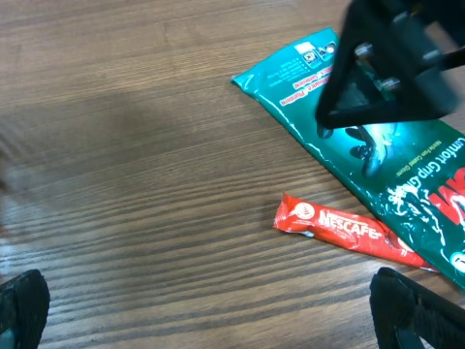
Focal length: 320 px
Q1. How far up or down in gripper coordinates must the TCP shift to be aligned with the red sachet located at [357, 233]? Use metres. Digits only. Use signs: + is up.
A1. -0.076

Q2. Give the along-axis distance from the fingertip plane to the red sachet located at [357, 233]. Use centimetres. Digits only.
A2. 12.9

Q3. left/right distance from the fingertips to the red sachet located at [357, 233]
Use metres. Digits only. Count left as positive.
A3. -0.115

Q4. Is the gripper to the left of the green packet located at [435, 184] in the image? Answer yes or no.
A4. Yes

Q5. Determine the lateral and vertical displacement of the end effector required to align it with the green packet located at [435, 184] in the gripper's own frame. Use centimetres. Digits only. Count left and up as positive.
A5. (-19.0, -5.1)

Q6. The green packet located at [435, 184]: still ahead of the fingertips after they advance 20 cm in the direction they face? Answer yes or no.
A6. No

